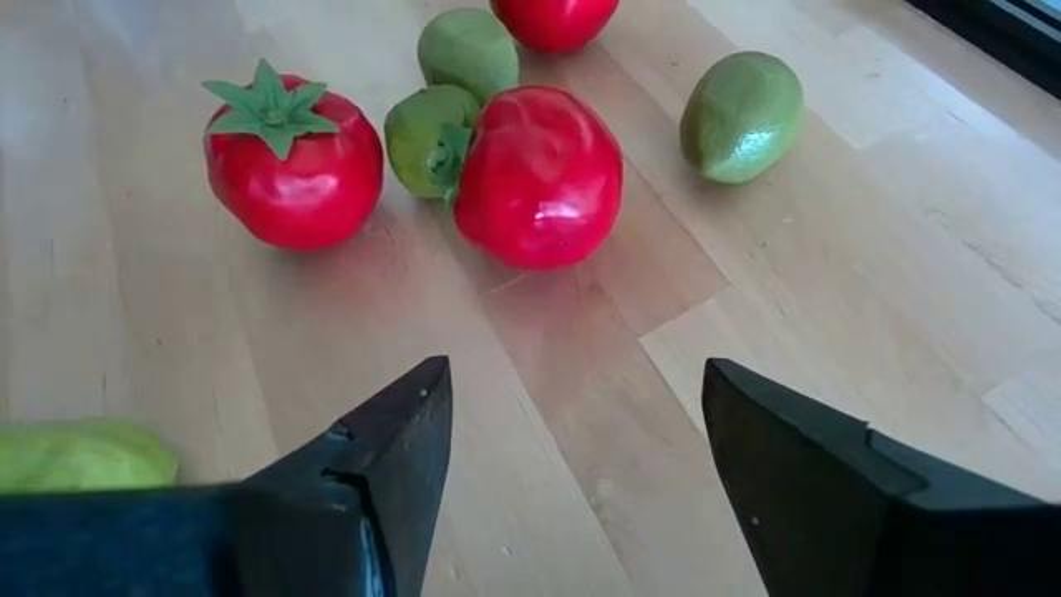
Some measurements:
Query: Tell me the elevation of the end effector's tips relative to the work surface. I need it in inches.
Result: approx. 3.6 inches
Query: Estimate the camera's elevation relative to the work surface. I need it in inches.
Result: approx. 7.7 inches
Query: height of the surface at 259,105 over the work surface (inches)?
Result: approx. 2.4 inches
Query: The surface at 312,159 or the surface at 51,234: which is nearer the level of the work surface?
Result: the surface at 51,234
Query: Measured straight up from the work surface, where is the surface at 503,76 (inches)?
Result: approx. 1.1 inches
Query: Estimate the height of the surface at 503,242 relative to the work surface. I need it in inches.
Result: approx. 1.4 inches
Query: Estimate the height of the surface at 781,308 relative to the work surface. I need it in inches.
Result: approx. 0.0 inches
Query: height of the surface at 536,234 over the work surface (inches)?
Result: approx. 1.5 inches
